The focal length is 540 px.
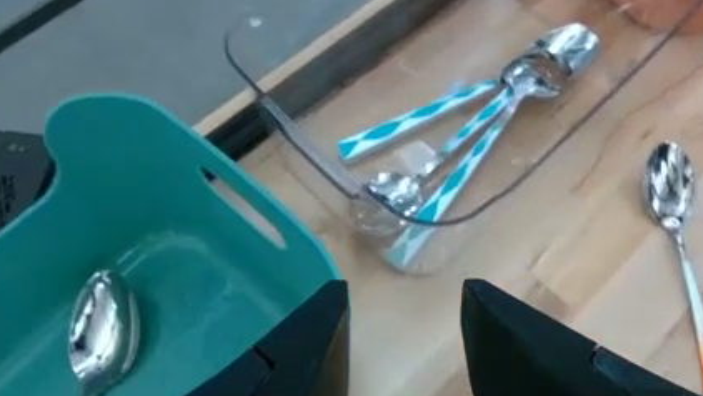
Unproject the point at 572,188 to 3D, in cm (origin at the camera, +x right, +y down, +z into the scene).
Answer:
(14.6, -0.6, 35.6)

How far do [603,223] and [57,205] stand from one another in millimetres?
323

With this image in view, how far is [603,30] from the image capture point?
1.364ft

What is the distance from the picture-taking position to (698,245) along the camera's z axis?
0.334 m

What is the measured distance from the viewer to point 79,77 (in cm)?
147.9

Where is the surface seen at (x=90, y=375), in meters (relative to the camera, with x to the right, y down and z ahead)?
(-0.145, 0.099, 0.297)

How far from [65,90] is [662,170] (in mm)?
1506

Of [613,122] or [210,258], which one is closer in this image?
[210,258]

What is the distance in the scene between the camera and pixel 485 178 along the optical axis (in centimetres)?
35.8

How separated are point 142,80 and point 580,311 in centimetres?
139.7

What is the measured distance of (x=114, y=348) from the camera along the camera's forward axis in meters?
0.299

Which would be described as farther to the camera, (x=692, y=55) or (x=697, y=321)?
(x=692, y=55)

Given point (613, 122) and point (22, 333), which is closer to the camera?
point (22, 333)

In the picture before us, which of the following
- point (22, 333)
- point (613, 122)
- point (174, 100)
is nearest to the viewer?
point (22, 333)

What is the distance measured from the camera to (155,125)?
26.0 cm

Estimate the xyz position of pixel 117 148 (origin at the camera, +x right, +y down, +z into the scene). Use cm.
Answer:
(-12.0, -2.5, 27.8)

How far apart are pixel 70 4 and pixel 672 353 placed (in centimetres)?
177.7

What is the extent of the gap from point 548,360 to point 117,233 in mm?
304

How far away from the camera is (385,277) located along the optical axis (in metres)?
0.332

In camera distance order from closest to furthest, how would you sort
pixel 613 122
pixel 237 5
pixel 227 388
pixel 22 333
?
pixel 227 388
pixel 22 333
pixel 613 122
pixel 237 5

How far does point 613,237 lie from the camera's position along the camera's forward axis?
339 millimetres

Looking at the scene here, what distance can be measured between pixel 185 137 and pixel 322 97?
0.159 meters

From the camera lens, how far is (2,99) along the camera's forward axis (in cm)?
145.7
